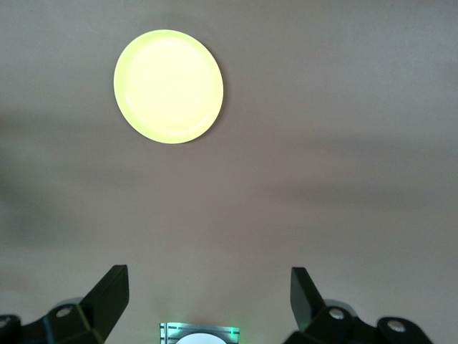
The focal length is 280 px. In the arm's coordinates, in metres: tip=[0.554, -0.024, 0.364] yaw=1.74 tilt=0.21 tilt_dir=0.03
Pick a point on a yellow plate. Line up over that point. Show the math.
Yellow plate: at (167, 75)
Spot straight below the gripper: (228, 141)
Gap right in the image ≈ -0.102 m
Gap up in the image ≈ 0.118 m
Image right, in the arm's axes = (cos(yaw), sin(yaw)) = (cos(1.74), sin(1.74)) = (-0.168, 0.986)
Image up, in the arm's axes = (-sin(yaw), cos(yaw)) = (-0.986, -0.168)
Move = gap right * image right + gap up * image up = -0.102 * (-0.168, 0.986) + 0.118 * (-0.986, -0.168) = (-0.099, -0.120) m
Goal = tip + move = (0.554, -0.024) + (-0.099, -0.120) = (0.455, -0.144) m
Distance to move = sqrt((-0.099)^2 + (-0.120)^2) = 0.156 m
Lined up to begin with (within 0.02 m)? 0.156 >= 0.02, so no
